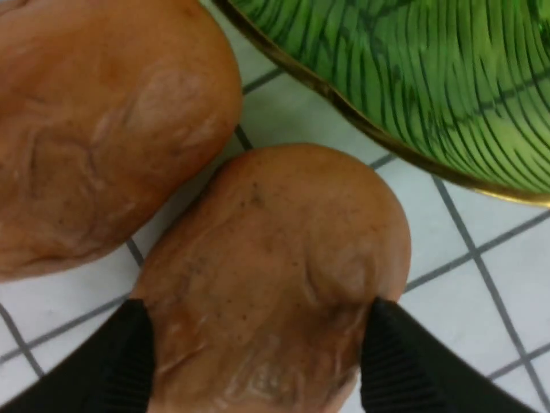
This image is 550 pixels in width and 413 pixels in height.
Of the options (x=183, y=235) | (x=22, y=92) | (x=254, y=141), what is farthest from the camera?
(x=254, y=141)

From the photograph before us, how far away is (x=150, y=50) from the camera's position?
0.101 metres

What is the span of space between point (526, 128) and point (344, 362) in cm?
7.9

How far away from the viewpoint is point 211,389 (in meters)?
0.109

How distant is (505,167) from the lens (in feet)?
0.421

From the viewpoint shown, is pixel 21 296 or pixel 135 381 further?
pixel 21 296

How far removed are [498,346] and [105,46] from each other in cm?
14.9

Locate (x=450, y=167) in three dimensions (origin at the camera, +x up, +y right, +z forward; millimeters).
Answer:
(9, 41, 124)

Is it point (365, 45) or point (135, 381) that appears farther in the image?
point (365, 45)

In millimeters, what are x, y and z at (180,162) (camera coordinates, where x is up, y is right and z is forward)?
(10, -20, 111)

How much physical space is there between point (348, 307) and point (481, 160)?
5.1cm

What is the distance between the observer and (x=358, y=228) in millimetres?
109

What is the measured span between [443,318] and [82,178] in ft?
0.396

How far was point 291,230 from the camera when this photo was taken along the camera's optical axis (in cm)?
10.9

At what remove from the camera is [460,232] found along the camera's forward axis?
16.5 cm

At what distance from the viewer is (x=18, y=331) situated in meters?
0.156

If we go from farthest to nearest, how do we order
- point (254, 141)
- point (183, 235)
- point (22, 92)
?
1. point (254, 141)
2. point (183, 235)
3. point (22, 92)

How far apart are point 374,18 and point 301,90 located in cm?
2.8

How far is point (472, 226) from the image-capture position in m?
0.165

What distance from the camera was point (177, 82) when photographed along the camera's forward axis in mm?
102

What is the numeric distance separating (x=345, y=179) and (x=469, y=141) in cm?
3.9

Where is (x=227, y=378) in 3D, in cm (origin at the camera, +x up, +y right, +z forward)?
(-3.6, -1.0, 10.8)

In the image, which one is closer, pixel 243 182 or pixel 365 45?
pixel 243 182
